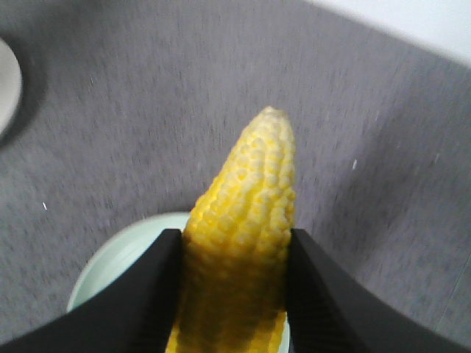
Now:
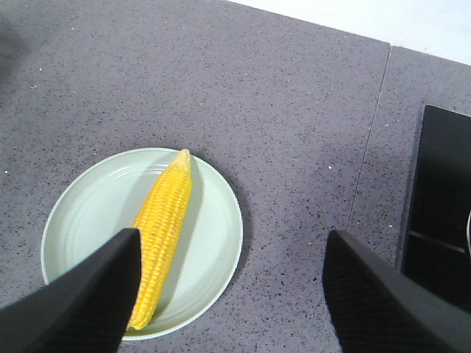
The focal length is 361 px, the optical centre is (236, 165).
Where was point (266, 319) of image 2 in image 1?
out of view
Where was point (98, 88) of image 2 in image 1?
[150, 110]
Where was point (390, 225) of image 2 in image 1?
out of view
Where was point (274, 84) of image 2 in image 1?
[363, 133]
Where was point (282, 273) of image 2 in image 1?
out of view
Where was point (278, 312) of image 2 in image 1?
out of view
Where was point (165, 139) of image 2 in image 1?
hidden
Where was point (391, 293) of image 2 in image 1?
on the gripper
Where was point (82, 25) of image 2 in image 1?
[143, 16]
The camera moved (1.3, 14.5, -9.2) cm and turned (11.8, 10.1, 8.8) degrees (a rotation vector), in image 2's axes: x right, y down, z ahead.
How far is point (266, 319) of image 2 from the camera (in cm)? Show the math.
In image 1: out of view, so can't triangulate
Estimated depth ~ 34.6 cm
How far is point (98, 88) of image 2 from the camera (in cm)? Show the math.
In image 1: (150, 110)
Lens distortion: small
With the camera's turn undone = (150, 110) rotated by (-11.8, -10.1, -8.8) degrees = (78, 203)
Parallax in y = 203 - 88 = 115 px
Pixels from centre = 203 - 165 = 38 px
Depth = (focal length * move down - pixels from centre * move ahead) / parallax = (361 * 14.5 - 38 * (-9.2)) / 115 = (5234.5 - (-349.6)) / 115 = 5584.1 / 115 = 48.6 cm
